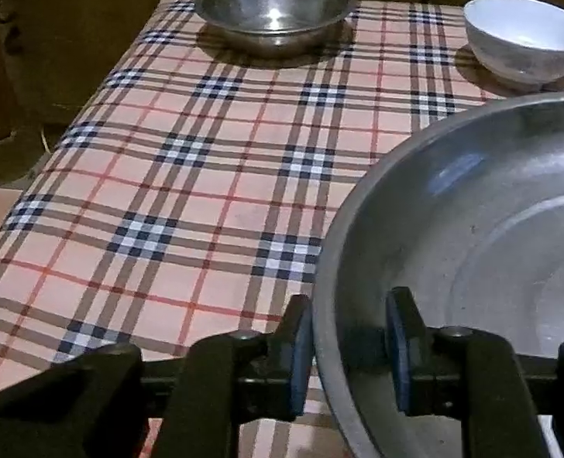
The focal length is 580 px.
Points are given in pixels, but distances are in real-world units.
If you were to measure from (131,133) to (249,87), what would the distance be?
0.413 ft

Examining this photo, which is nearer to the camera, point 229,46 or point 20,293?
point 20,293

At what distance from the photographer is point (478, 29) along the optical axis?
0.48 metres

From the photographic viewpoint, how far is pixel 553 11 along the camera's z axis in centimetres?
52.0

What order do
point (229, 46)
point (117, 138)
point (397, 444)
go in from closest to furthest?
point (397, 444)
point (117, 138)
point (229, 46)

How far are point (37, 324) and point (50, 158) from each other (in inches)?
6.88

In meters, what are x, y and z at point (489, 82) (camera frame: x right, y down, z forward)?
(0.203, -0.144, 0.532)

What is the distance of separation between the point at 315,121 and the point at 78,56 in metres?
0.70

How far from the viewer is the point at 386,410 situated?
15.4cm

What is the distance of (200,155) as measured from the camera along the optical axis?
0.46m

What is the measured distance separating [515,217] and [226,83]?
380mm

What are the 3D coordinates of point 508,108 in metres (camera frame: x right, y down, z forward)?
(0.091, -0.048, 0.217)

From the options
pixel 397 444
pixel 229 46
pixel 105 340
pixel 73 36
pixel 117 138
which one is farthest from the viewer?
pixel 73 36

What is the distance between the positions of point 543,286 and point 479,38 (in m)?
0.35

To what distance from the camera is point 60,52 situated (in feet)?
3.30

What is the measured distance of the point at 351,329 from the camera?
0.16 meters

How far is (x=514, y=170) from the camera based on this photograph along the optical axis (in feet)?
0.73

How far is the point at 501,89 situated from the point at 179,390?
20.29 inches

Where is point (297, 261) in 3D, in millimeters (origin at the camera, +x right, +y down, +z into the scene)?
(10, 21, 377)

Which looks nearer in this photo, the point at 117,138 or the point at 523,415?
the point at 523,415

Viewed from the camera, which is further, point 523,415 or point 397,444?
point 397,444

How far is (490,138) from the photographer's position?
21.9 centimetres

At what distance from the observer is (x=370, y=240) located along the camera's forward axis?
7.35 inches
